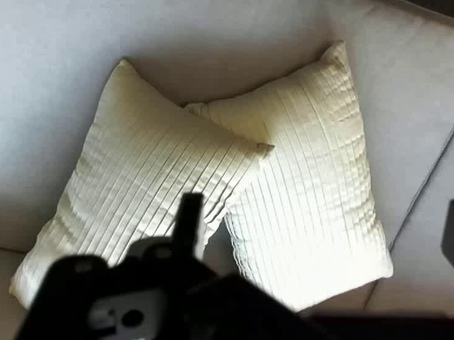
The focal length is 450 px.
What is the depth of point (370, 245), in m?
0.756
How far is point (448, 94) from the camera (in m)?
0.783
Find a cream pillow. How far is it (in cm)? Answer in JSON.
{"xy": [303, 224], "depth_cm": 69.8}
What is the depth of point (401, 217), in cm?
86.4
